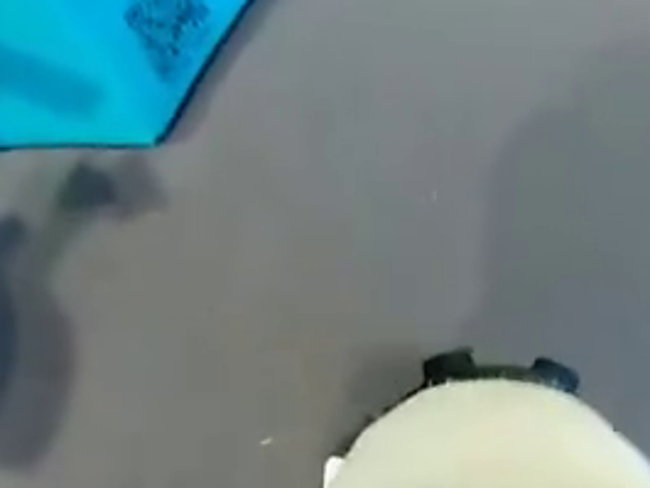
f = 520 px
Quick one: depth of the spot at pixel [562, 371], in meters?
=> 0.139 m.
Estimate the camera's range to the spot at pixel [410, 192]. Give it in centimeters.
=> 17.9 cm.
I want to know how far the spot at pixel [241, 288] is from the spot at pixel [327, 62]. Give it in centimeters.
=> 10.2 cm.
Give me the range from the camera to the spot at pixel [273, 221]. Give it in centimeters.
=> 18.6 cm.
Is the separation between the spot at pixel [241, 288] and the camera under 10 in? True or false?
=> True.
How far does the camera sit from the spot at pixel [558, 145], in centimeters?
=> 17.6 cm.
